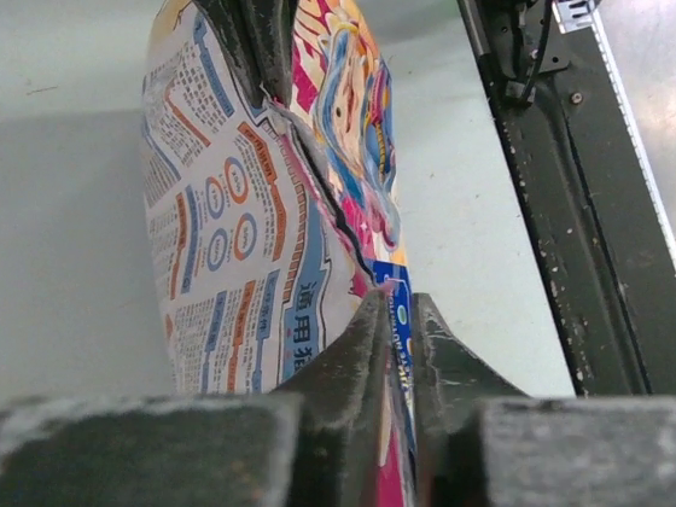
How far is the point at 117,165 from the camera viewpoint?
476 millimetres

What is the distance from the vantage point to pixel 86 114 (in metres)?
0.484

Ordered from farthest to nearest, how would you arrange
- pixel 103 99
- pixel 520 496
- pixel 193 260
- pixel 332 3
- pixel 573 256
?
1. pixel 103 99
2. pixel 573 256
3. pixel 193 260
4. pixel 332 3
5. pixel 520 496

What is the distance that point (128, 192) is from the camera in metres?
0.472

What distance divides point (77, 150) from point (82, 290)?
0.122m

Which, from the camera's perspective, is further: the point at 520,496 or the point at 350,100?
the point at 350,100

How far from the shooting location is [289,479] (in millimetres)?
38

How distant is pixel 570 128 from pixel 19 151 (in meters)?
0.491

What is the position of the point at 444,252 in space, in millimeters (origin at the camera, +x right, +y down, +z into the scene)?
(96, -1, 455)

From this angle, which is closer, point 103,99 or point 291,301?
point 291,301

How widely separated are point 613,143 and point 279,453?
512mm

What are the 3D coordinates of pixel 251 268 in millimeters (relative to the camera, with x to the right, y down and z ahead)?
(-40, 7, 257)

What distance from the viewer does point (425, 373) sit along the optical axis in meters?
0.088

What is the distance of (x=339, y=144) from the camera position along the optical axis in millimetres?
246

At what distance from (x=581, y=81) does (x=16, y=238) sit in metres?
0.523

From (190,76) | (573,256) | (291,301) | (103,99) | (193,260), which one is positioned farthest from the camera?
(103,99)

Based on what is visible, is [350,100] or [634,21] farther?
[634,21]

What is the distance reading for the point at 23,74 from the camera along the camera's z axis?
0.491 meters

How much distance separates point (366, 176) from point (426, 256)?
0.189m

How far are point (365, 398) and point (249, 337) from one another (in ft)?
0.546

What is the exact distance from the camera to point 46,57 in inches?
19.40

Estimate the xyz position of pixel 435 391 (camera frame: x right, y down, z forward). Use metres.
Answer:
(0.015, 0.021, 0.079)

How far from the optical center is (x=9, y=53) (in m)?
0.495
